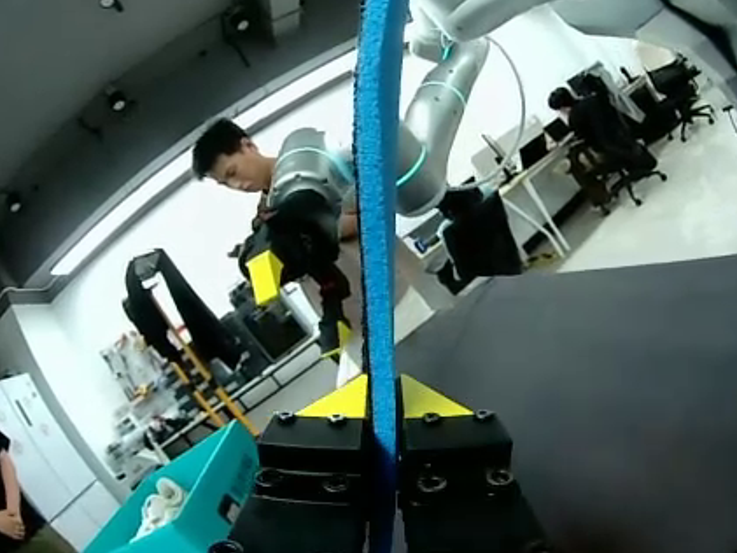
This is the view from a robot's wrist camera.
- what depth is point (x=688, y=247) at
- 146.0 cm.
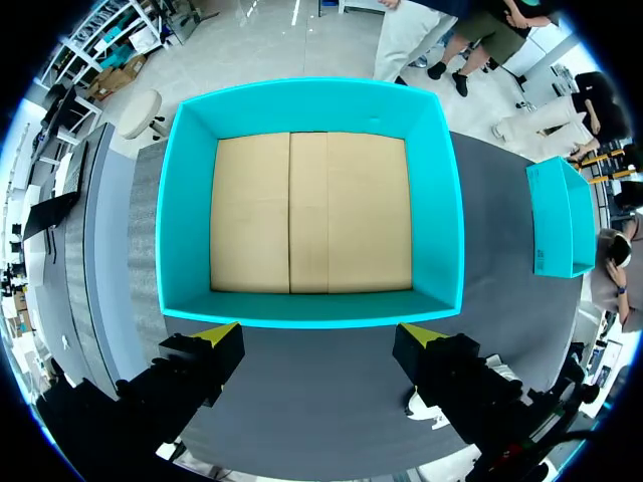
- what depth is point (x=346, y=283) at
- 34.1 cm.
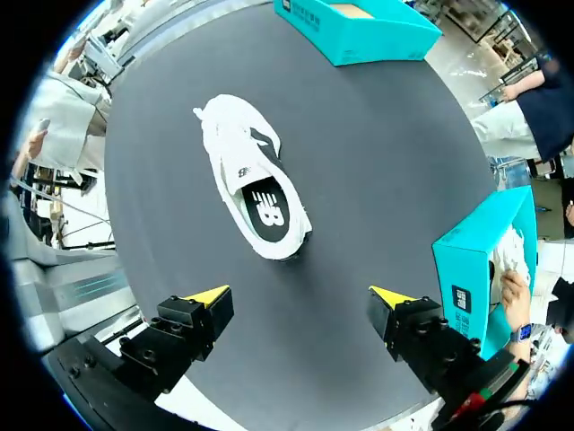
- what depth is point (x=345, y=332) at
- 30.1 cm.
